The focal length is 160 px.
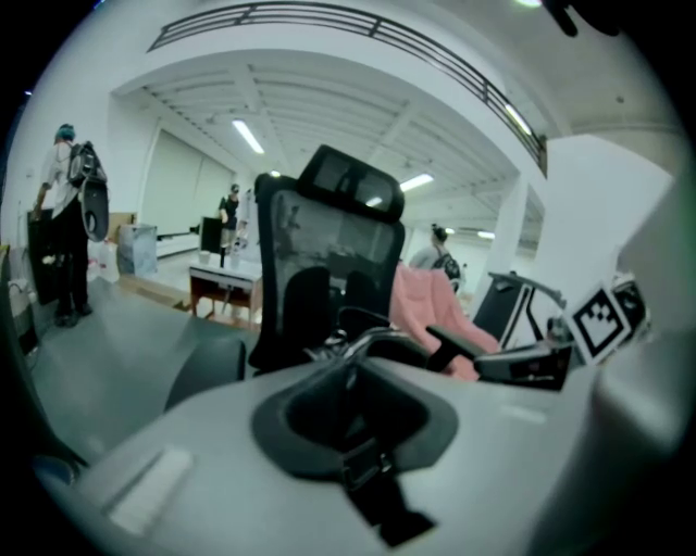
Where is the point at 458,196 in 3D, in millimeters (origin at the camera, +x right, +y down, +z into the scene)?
(2210, -1654, 2729)

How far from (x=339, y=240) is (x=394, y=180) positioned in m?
0.283

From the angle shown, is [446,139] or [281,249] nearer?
[281,249]

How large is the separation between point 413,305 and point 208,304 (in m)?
2.071

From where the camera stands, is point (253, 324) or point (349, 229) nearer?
point (349, 229)

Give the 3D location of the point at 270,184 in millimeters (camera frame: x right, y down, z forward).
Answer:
(-202, -244, 367)

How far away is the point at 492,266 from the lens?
1.790 meters

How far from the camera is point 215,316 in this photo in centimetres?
131.4

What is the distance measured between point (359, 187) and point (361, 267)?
25.9 cm

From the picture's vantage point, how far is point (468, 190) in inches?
100.07

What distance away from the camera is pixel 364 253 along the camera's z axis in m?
0.540

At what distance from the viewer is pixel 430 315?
1047 mm

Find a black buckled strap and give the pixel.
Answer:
(375, 489)

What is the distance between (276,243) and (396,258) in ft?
1.398

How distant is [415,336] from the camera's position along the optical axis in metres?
0.721

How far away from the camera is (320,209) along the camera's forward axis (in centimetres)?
45.2

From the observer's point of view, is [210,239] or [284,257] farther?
[210,239]

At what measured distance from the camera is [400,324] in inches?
30.69
